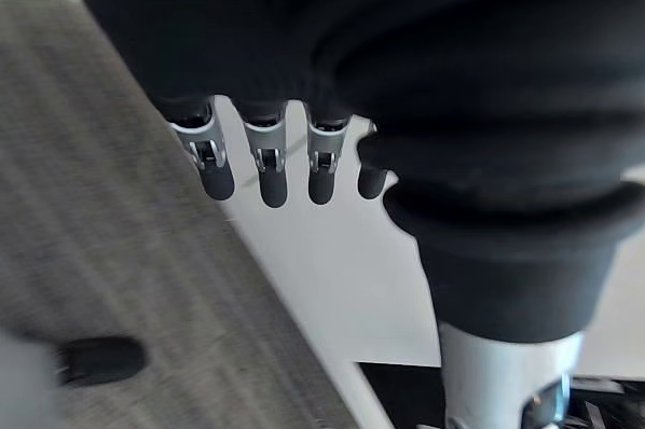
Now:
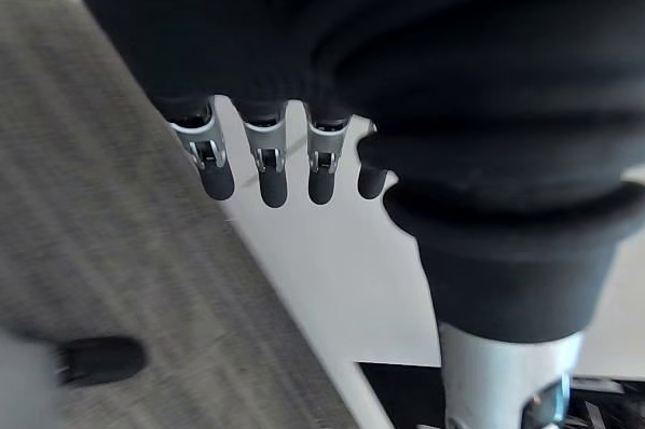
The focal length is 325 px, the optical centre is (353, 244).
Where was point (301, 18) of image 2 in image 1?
on the gripper
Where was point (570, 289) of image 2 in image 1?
on the gripper
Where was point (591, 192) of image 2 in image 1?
on the gripper
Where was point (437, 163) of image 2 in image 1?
on the gripper
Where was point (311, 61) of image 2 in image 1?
on the gripper
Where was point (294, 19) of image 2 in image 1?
on the gripper
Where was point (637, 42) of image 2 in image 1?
on the gripper
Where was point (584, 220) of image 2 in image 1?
on the gripper
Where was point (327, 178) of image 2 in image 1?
on the gripper
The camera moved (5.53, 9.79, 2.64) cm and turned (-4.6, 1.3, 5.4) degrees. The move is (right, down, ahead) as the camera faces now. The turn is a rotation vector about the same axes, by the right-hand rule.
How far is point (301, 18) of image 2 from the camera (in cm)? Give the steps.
Match in image 1: it moves with the camera, so can't triangulate
Estimated depth ≈ 5.5 cm
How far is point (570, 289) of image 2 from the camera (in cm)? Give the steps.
Match in image 1: it moves with the camera, so can't triangulate
Estimated depth ≈ 6.6 cm
